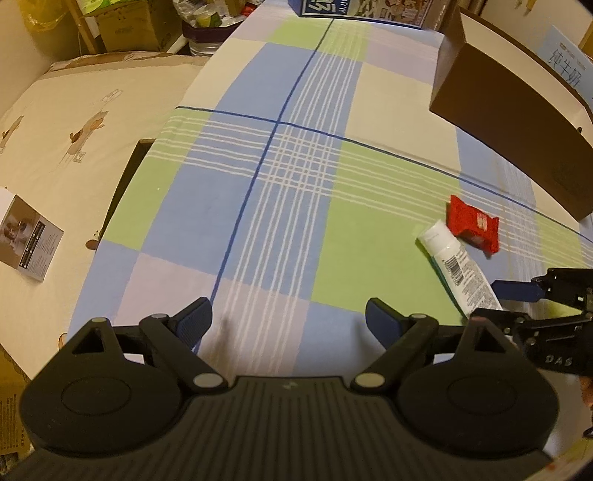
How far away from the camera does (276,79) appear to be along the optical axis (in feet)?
1.015

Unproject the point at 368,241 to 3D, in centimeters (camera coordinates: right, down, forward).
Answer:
(6.8, 0.5, 23.4)

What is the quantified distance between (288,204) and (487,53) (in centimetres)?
29.0

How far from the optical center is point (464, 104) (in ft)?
0.892

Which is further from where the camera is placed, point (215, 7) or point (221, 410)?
point (215, 7)

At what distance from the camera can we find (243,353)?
19.2cm

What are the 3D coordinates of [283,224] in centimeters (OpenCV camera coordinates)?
(-0.6, -0.9, 23.5)

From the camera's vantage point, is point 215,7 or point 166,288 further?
point 215,7

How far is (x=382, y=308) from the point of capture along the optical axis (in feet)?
0.408

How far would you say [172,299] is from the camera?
20.3cm

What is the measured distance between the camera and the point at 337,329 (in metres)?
0.204

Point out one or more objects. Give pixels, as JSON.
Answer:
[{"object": "blue carton", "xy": [567, 63]}]

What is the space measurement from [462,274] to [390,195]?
0.337 feet

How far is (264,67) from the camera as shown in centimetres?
31.8

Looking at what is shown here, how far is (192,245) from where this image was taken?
0.222 m

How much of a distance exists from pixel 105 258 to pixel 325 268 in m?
0.197

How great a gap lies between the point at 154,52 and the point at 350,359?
3.632ft
